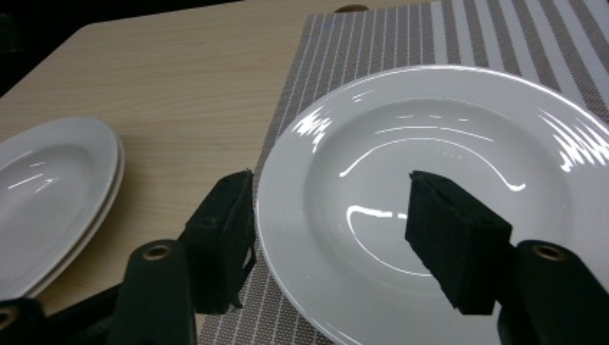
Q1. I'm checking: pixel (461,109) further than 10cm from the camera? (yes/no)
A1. yes

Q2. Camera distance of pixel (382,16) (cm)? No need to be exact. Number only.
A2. 37

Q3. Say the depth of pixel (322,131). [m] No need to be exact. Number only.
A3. 0.24

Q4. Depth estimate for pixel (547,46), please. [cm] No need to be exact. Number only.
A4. 28

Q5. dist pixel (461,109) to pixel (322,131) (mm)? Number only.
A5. 104

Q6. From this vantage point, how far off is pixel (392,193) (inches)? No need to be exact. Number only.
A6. 9

